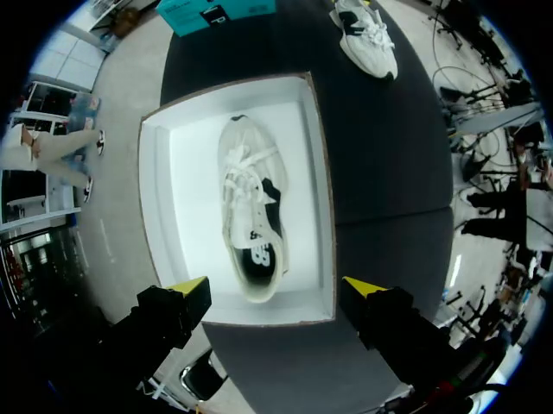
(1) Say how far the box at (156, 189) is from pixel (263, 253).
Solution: 229 mm.
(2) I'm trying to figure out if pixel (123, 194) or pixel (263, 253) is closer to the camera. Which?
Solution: Pixel (263, 253).
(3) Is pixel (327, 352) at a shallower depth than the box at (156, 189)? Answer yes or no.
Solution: No.
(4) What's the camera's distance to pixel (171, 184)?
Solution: 331 mm.
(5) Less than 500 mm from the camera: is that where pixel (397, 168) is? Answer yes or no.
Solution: Yes.
